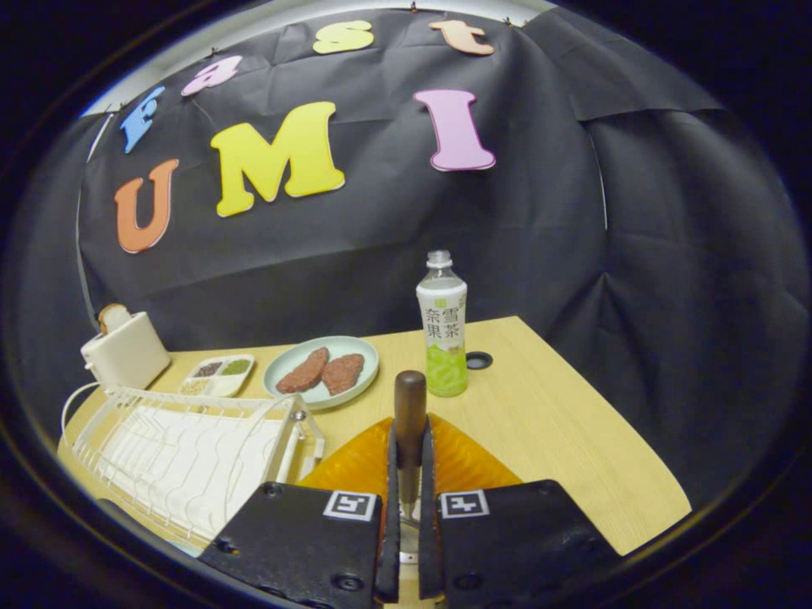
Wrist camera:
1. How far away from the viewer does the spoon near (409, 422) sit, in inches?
approximately 4.3 in
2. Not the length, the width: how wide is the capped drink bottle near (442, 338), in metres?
approximately 0.047 m
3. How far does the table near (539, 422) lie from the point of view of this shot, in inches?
approximately 11.0 in
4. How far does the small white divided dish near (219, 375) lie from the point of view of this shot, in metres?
approximately 0.436 m
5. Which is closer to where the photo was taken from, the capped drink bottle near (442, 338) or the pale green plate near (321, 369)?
the capped drink bottle
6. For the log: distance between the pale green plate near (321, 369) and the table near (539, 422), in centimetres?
approximately 33.9 cm
